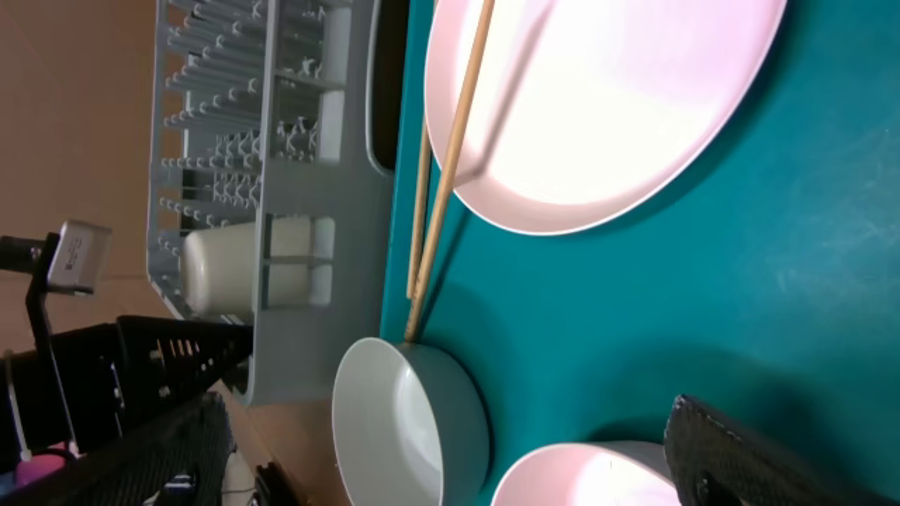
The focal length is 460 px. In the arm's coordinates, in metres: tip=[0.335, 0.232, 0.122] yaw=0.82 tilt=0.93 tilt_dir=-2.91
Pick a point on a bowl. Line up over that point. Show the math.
Bowl: pixel (408, 412)
Going straight down, the gripper lands at: (688, 348)
Gap right in the image ≈ -0.189 m
Gap up in the image ≈ -0.071 m
Image right, in the arm's axes = (cos(yaw), sin(yaw)) = (cos(0.82), sin(0.82)) = (0.682, 0.731)
Image up, in the arm's axes = (-sin(yaw), cos(yaw)) = (-0.731, 0.682)
Move = gap right × image right + gap up × image up = -0.189 × (0.682, 0.731) + (-0.071) × (-0.731, 0.682) = (-0.077, -0.187) m
New position = tip + move = (0.335, 0.232) + (-0.077, -0.187) = (0.258, 0.045) m
Distance to move = √((-0.077)² + (-0.187)²) = 0.202 m
Lined up before moving (within 0.02 m)? 0.202 ≥ 0.02, so no
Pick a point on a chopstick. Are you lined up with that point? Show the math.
Chopstick: pixel (464, 107)
Going straight down, the gripper lands at: (688, 348)
Gap right in the image ≈ -0.094 m
Gap up in the image ≈ 0.112 m
Image right, in the arm's axes = (cos(yaw), sin(yaw)) = (cos(0.82), sin(0.82)) = (0.682, 0.731)
Image up, in the arm's axes = (-sin(yaw), cos(yaw)) = (-0.731, 0.682)
Move = gap right × image right + gap up × image up = -0.094 × (0.682, 0.731) + 0.112 × (-0.731, 0.682) = (-0.146, 0.008) m
New position = tip + move = (0.335, 0.232) + (-0.146, 0.008) = (0.189, 0.240) m
Distance to move = √((-0.146)² + 0.008²) = 0.146 m
Lined up (within 0.02 m)? 0.146 ≥ 0.02, so no
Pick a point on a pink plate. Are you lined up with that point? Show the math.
Pink plate: pixel (616, 78)
Going straight down, the gripper lands at: (688, 348)
Gap right in the image ≈ -0.026 m
Gap up in the image ≈ 0.115 m
Image right, in the arm's axes = (cos(yaw), sin(yaw)) = (cos(0.82), sin(0.82)) = (0.682, 0.731)
Image up, in the arm's axes = (-sin(yaw), cos(yaw)) = (-0.731, 0.682)
Move = gap right × image right + gap up × image up = -0.026 × (0.682, 0.731) + 0.115 × (-0.731, 0.682) = (-0.102, 0.059) m
New position = tip + move = (0.335, 0.232) + (-0.102, 0.059) = (0.233, 0.291) m
Distance to move = √((-0.102)² + 0.059²) = 0.118 m
Lined up (within 0.02 m)? 0.118 ≥ 0.02, so no
